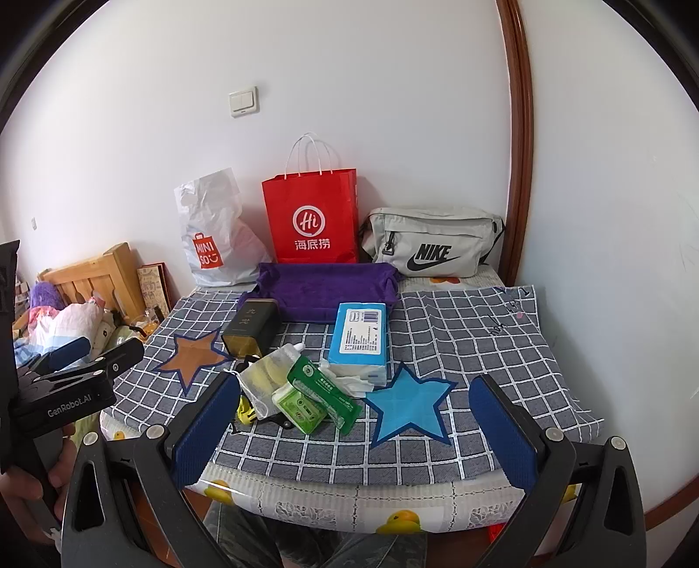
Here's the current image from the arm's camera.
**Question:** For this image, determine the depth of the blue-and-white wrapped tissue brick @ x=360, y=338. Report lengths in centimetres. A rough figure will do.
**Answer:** About 43 centimetres from the camera.

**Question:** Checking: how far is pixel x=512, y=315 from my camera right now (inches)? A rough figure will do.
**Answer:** The depth is 21 inches.

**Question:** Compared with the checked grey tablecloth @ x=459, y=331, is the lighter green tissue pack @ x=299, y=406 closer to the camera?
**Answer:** Yes

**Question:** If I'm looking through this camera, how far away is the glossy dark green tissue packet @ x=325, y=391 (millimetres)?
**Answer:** Close to 355 millimetres.

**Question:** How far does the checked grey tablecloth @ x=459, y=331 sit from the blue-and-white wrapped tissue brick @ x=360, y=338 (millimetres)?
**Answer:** It comes to 214 millimetres.

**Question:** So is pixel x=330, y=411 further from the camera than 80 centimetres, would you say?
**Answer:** No

